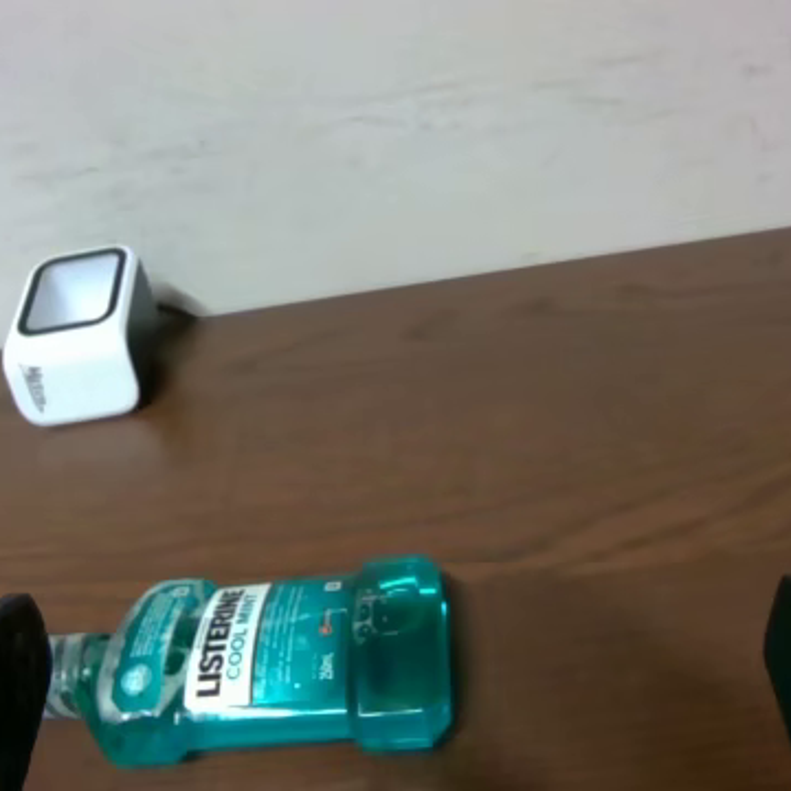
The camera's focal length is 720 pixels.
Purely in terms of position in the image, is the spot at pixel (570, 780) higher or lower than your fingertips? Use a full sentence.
The spot at pixel (570, 780) is lower in the image.
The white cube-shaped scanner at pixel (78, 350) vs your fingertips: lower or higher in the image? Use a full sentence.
The white cube-shaped scanner at pixel (78, 350) is higher in the image.
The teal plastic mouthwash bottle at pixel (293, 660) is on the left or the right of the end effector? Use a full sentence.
Relative to the end effector, the teal plastic mouthwash bottle at pixel (293, 660) falls on the left.
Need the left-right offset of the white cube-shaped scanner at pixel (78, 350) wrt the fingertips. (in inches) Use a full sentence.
Lining my fingers up with the white cube-shaped scanner at pixel (78, 350) takes a sideways move of 8.2 in to the left.
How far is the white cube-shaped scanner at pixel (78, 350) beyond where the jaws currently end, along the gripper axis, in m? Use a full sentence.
To be level with the white cube-shaped scanner at pixel (78, 350), the gripper must still advance 0.363 m.
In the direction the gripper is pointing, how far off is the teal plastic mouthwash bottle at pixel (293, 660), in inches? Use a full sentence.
To be level with the teal plastic mouthwash bottle at pixel (293, 660), the gripper must still advance 4.6 in.
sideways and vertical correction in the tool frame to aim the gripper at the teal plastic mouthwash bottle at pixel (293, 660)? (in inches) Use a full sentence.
The in-plane displacement from the gripper axis to the teal plastic mouthwash bottle at pixel (293, 660) amounts to 1.4 in to the left and 4.7 in down.
